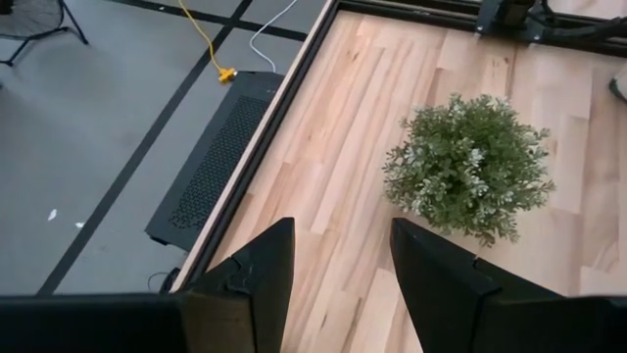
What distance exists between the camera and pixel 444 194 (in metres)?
0.349

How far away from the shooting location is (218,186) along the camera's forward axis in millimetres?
752

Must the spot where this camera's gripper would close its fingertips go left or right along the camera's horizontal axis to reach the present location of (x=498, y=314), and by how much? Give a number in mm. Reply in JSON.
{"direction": "right", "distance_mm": 20}

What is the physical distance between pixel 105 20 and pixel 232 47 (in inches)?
39.73

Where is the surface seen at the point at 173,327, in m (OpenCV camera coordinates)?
(-0.017, 0.017, 0.037)

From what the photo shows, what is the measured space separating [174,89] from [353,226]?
170.0 centimetres

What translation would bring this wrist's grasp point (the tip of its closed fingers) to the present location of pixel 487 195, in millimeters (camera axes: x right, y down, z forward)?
(168, -2, 218)

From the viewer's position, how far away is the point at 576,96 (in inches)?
22.80

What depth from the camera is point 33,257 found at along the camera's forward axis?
1.454 metres

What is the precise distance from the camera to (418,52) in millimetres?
662

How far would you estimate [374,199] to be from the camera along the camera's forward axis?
0.532 meters

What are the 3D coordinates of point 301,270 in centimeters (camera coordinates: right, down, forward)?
(-2.3, 14.1, 49.4)

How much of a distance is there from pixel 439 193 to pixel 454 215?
1.13 inches

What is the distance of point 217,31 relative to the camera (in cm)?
202.7

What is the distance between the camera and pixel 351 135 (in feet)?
1.938

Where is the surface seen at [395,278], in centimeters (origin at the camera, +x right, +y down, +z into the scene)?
(11.9, 14.9, 47.5)

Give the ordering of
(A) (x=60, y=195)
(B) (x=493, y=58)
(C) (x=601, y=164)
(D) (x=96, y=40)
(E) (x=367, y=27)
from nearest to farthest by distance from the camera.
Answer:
(C) (x=601, y=164) → (B) (x=493, y=58) → (E) (x=367, y=27) → (A) (x=60, y=195) → (D) (x=96, y=40)

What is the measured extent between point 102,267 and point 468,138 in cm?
160.2

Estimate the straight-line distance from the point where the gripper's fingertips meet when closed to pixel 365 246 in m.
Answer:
0.406

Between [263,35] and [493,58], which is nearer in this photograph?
[493,58]

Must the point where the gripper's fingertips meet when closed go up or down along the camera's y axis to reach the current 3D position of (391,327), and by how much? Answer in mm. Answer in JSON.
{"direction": "down", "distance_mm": 190}

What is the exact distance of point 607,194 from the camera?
0.497 metres

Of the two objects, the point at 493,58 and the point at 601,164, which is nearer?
the point at 601,164

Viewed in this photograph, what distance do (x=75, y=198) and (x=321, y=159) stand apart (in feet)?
5.174

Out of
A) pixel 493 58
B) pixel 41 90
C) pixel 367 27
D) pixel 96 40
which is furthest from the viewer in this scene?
pixel 96 40

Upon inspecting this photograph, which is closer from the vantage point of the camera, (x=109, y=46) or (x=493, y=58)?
(x=493, y=58)

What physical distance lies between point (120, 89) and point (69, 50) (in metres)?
0.588
